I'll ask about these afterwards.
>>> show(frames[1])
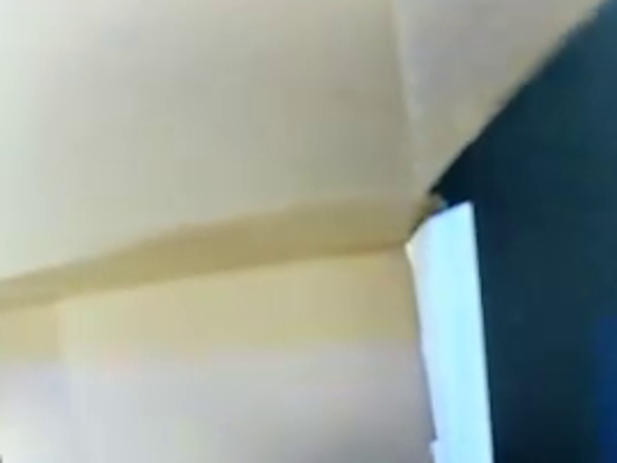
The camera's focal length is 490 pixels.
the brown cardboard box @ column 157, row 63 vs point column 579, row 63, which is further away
brown cardboard box @ column 157, row 63
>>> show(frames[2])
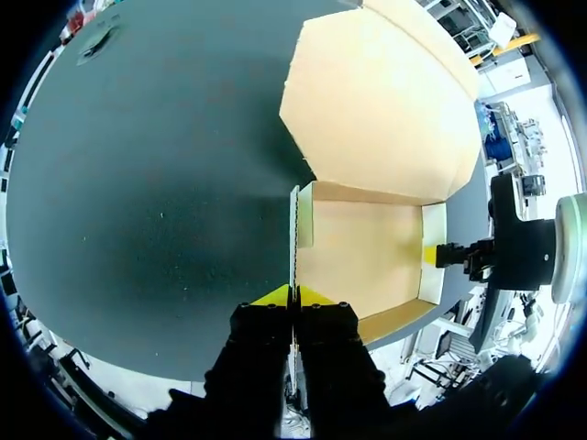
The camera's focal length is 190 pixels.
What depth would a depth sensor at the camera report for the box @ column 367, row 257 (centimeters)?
19
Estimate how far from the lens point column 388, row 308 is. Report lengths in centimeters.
20
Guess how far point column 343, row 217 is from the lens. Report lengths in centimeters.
18
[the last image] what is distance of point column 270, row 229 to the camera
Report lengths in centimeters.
16
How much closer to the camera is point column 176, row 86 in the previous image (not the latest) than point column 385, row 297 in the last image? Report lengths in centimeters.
7
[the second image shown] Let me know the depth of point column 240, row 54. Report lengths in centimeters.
16
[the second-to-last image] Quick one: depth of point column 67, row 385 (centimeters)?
14
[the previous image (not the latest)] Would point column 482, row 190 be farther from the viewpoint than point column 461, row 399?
yes
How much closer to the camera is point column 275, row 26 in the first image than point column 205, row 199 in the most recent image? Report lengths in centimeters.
3
